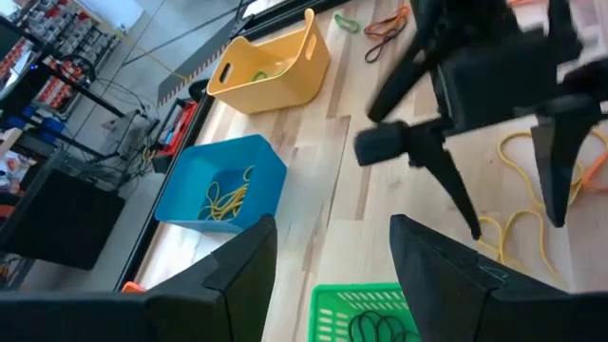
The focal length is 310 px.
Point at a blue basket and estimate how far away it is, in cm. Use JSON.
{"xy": [216, 161], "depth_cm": 51.3}
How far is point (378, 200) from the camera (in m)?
0.346
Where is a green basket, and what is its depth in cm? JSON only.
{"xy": [340, 300], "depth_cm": 27.9}
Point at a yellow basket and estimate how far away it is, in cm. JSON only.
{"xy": [271, 82], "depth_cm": 44.5}
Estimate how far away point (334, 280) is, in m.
0.328
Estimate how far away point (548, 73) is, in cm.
14.6
